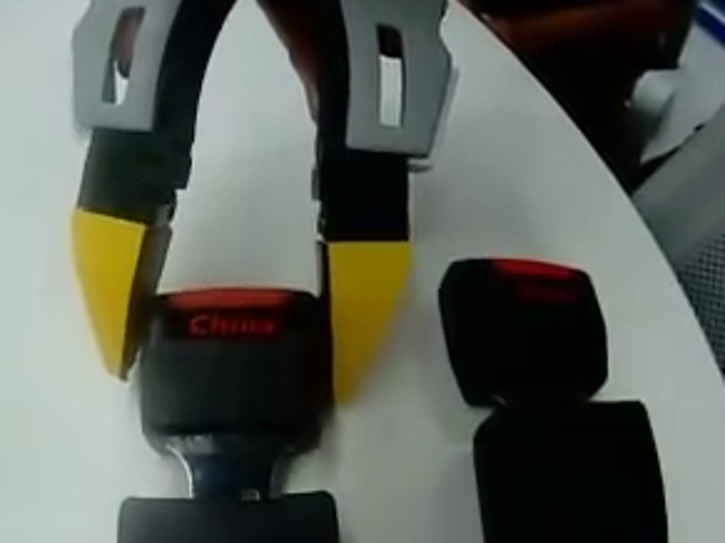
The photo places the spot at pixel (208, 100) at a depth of 25.9 cm.
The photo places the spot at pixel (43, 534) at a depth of 11.1 cm.
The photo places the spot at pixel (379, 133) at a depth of 13.0 cm.
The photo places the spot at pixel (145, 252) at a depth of 12.9 cm.
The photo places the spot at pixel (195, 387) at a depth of 12.4 cm.
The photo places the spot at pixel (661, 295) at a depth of 22.2 cm.
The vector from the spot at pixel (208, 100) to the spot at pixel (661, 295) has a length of 23.8 cm.
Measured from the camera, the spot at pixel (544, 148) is 27.8 cm away.
